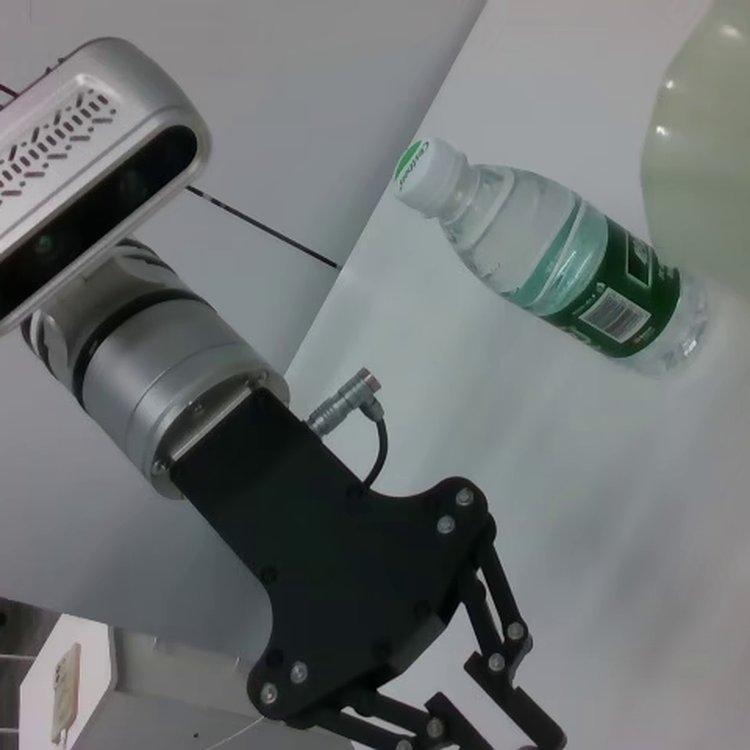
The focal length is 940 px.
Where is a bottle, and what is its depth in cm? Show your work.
Position in the image: (527, 235)
Opposite edges: (519, 306), (581, 199)
Size in pixels = √((581 - 519)² + (306 - 199)²) = 124 px
Actual size ≈ 5.7 cm
Depth = focal length × actual size / size in pixels = 940 × 5.7 / 124 = 43.2 cm
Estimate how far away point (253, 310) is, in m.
0.899
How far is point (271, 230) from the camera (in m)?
0.886
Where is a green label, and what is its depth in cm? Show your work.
Position in the image: (621, 313)
Opposite edges: (589, 345), (652, 249)
Size in pixels = √((652 - 589)² + (345 - 249)²) = 115 px
Actual size ≈ 5.5 cm
Depth = focal length × actual size / size in pixels = 940 × 5.5 / 115 = 45.0 cm
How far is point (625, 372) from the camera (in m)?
0.521
